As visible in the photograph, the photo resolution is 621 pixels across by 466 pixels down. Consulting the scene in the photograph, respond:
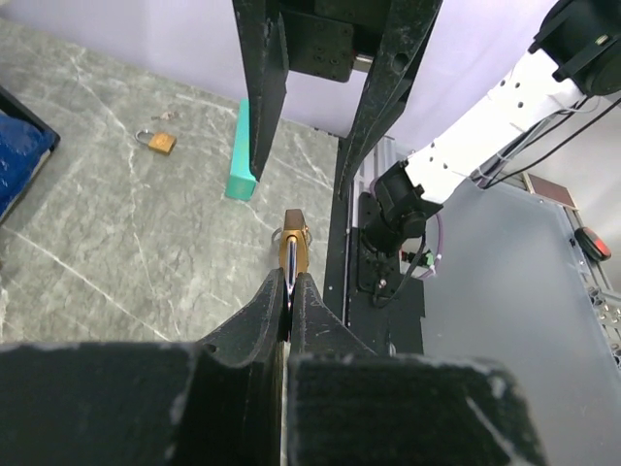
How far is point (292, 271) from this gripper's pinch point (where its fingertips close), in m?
0.006

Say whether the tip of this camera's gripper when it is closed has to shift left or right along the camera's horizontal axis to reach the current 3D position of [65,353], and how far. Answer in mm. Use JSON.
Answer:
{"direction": "left", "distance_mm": 16}

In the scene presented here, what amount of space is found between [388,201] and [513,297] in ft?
1.056

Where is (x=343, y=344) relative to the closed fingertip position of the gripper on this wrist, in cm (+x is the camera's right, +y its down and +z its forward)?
(1.3, 0.5, -7.0)

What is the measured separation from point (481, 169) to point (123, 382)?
886 mm

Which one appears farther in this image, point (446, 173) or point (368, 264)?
point (368, 264)

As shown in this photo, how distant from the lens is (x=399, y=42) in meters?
0.168

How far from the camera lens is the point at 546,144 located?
0.804 metres

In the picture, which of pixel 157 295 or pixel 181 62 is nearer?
pixel 157 295

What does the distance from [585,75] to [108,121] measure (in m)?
0.617

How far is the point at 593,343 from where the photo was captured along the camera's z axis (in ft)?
2.157

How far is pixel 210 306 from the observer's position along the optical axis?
0.469 m

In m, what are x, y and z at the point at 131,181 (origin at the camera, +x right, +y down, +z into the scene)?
(-0.252, -0.077, 0.536)

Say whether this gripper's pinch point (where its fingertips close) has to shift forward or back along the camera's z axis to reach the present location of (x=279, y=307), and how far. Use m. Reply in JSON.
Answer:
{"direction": "back", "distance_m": 0.044}

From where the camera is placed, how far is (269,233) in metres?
0.563

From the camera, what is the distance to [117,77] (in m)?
0.648

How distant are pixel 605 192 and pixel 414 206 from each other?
2.437 feet

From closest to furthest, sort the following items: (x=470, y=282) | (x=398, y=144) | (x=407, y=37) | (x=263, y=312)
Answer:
(x=263, y=312) → (x=407, y=37) → (x=470, y=282) → (x=398, y=144)

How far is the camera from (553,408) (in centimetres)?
54.8

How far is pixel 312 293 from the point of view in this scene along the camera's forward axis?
11.7 centimetres

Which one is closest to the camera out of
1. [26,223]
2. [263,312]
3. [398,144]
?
[263,312]

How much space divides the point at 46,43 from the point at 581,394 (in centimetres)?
104.1

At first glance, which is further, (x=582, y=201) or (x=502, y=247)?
(x=582, y=201)

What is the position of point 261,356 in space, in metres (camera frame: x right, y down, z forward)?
(-0.009, 0.022, 0.070)

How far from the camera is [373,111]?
7.45 inches

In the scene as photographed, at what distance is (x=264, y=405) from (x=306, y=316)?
0.036 metres

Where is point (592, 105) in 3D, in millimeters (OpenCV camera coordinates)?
(511, -235, 677)
